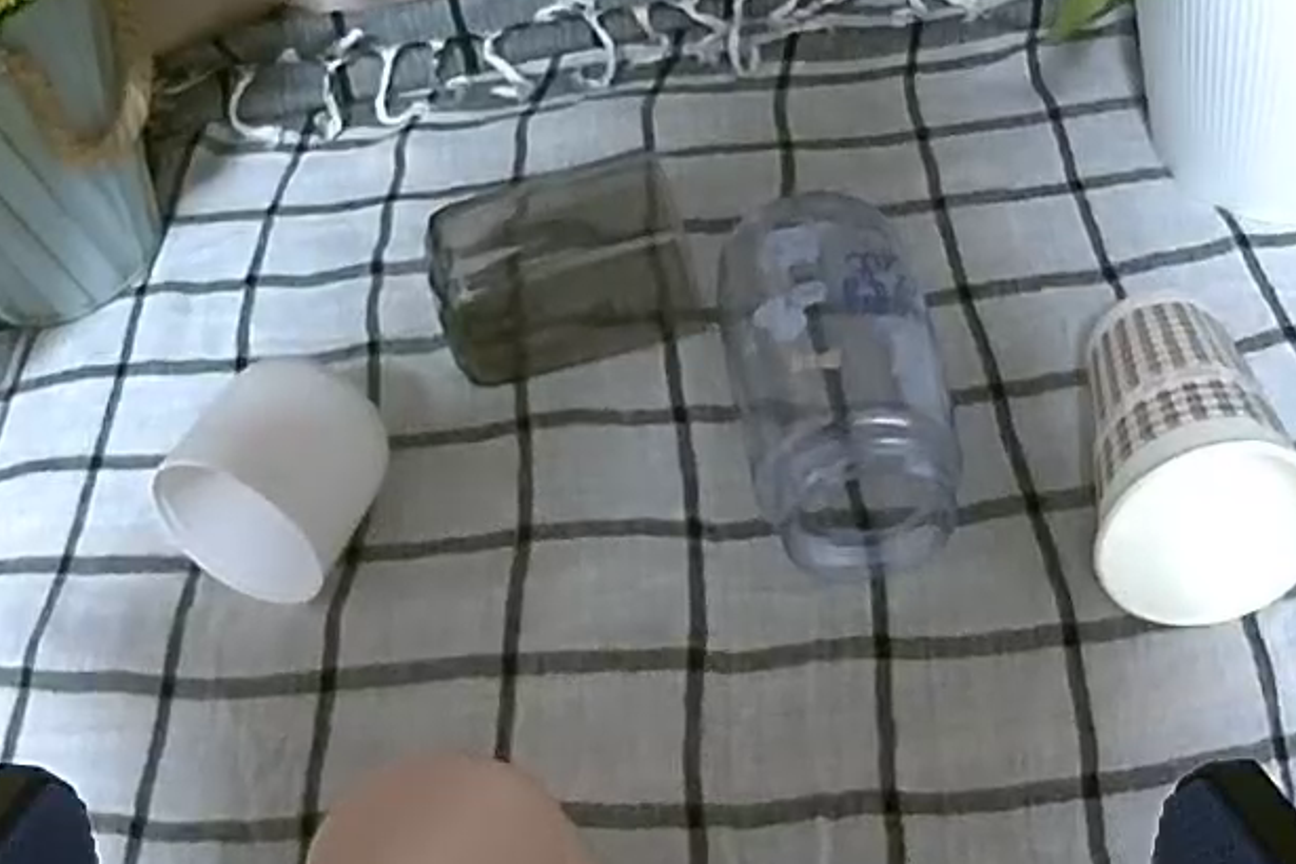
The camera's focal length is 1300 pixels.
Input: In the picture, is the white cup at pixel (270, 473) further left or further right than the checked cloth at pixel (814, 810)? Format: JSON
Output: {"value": "left"}
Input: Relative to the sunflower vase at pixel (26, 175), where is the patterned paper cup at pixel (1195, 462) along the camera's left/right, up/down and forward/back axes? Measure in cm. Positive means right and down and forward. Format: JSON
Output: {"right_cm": 41.6, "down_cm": 11.4, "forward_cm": -17.3}
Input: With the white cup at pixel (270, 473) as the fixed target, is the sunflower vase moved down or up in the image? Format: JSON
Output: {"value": "down"}
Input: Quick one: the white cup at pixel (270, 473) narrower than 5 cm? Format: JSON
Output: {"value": false}
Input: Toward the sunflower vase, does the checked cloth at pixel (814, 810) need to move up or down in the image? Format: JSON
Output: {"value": "up"}
